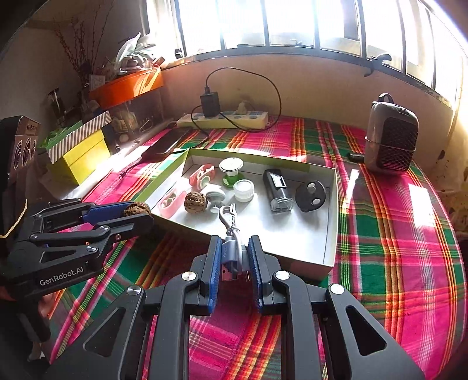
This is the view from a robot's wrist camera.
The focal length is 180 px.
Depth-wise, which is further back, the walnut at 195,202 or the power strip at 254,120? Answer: The power strip lies farther out.
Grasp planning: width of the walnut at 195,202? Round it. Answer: Around 3 centimeters across.
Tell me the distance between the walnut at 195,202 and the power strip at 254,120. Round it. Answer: 29 centimeters
